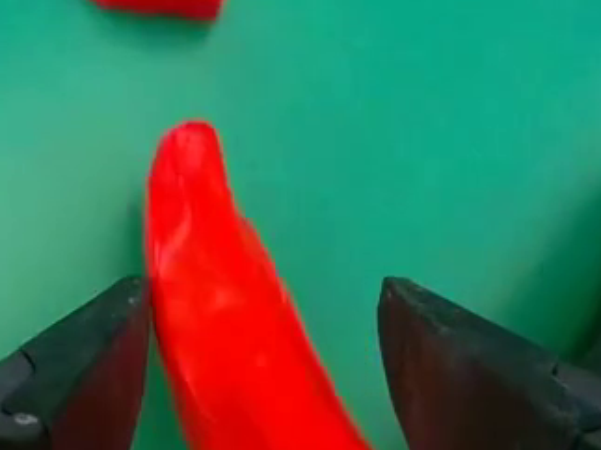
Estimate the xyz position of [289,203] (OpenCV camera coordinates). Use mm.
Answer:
(-4, -6, 168)

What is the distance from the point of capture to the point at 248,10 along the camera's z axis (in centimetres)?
18.2

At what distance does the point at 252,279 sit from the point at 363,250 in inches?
2.38

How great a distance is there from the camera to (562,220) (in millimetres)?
211

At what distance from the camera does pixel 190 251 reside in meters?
0.12

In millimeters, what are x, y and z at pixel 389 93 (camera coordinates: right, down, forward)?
(27, -41, 194)

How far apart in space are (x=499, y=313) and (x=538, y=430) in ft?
0.42

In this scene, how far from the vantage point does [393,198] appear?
7.22 inches

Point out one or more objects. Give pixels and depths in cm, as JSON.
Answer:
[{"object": "long red pepper", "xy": [233, 344], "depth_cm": 11.2}]

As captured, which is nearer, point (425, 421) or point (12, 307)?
point (425, 421)

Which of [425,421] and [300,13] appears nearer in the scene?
[425,421]

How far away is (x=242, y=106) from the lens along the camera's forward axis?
171mm

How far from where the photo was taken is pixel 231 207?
5.10 inches

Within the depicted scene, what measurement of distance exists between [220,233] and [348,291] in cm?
5.6

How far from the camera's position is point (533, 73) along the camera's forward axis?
8.91 inches

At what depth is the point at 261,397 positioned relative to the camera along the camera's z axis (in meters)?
0.11

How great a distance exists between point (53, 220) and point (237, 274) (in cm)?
5.1

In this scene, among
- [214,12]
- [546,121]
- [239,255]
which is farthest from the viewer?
[546,121]
